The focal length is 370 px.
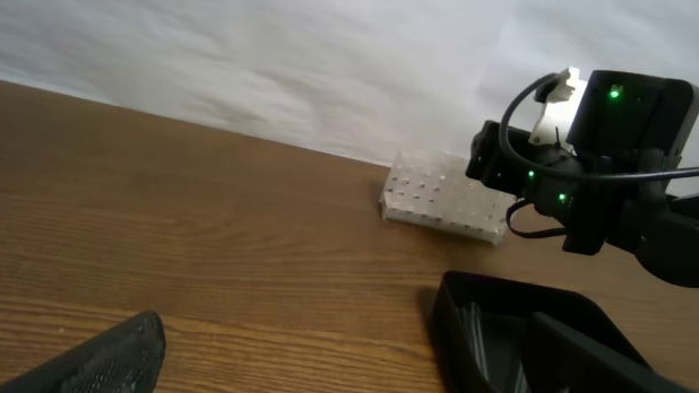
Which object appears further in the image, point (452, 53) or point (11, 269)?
point (452, 53)

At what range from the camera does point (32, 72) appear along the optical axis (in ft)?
1.76

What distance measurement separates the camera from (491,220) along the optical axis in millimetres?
528

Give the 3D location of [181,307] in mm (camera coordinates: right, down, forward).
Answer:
(-139, 92, 296)

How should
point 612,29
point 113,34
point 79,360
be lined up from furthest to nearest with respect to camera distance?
point 612,29
point 113,34
point 79,360

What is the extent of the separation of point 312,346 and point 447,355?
0.12 m

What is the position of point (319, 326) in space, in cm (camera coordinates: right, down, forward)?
(-2.7, 11.5, 32.1)

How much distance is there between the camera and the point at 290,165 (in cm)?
57.0

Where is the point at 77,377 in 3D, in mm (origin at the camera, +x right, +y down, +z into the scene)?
(-52, 35, 68)

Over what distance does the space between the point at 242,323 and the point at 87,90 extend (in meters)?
0.49

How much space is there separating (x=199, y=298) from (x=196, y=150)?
285 mm

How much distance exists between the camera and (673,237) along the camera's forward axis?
0.24 metres

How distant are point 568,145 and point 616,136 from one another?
0.06 metres

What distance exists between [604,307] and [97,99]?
2.605 feet

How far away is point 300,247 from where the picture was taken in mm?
406

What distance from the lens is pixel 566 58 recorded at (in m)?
0.60

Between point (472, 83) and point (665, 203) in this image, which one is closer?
point (665, 203)

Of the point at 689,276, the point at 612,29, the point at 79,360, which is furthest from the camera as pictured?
the point at 612,29

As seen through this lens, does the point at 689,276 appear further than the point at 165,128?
No

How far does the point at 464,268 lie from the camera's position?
1.531 ft

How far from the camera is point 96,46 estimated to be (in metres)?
0.53

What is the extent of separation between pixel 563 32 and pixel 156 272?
0.66 m

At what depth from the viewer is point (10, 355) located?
0.749 feet
